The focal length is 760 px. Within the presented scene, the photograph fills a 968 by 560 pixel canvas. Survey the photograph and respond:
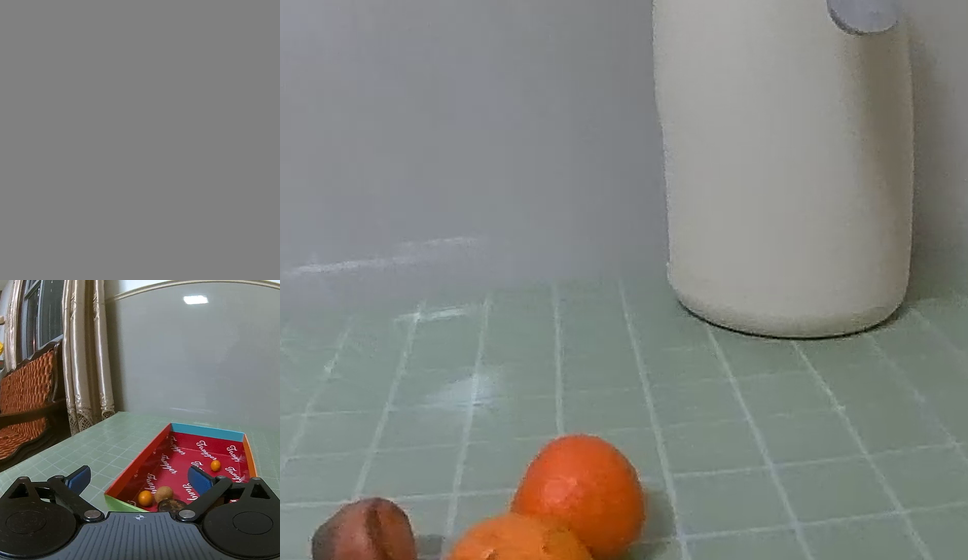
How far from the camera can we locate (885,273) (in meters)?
0.354

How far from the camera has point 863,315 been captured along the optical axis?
0.353m

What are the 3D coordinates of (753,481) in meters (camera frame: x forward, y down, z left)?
(0.250, 0.066, -0.045)

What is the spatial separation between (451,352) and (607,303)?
9.0 cm

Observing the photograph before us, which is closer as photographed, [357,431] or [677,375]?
[357,431]

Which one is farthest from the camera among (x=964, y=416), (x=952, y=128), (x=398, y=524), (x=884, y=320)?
(x=952, y=128)

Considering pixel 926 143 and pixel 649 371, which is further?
pixel 926 143

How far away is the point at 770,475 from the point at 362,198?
312 mm

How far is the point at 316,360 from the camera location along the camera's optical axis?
0.363 meters

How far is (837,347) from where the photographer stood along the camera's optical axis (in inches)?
13.56

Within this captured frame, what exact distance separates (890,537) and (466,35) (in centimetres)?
35.0

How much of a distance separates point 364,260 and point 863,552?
357mm

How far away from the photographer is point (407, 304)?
42.7 cm

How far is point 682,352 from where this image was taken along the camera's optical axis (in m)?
0.350

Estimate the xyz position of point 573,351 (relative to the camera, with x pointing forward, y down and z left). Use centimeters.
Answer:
(35.7, 3.3, 2.4)

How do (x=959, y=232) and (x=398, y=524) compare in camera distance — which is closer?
(x=398, y=524)

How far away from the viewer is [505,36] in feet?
1.407

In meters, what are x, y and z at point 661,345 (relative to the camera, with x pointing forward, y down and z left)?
(0.358, 0.030, -0.018)

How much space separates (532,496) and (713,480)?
0.255 feet

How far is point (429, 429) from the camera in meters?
0.294

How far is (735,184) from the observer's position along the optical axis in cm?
33.9

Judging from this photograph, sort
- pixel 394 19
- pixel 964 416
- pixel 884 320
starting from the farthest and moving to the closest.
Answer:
1. pixel 394 19
2. pixel 884 320
3. pixel 964 416

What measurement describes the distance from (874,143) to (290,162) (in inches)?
13.18
